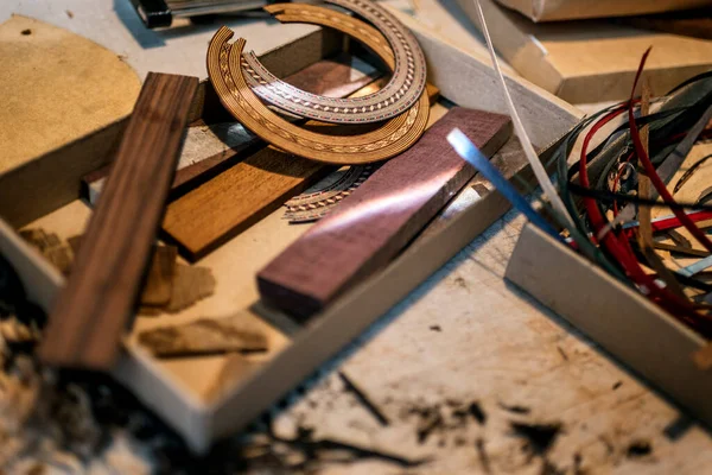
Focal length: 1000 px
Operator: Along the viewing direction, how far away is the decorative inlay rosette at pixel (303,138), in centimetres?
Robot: Approximately 54.7 centimetres
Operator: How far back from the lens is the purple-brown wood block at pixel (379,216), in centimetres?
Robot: Approximately 50.9 centimetres
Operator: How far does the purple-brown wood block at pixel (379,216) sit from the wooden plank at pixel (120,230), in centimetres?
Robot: Approximately 12.9 centimetres
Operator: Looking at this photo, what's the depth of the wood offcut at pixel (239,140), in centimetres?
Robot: Approximately 55.8 centimetres
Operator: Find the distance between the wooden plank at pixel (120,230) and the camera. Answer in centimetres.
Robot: Approximately 46.3 centimetres
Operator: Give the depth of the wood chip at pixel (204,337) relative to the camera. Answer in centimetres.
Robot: Approximately 46.4 centimetres
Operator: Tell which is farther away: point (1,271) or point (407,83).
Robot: Point (407,83)
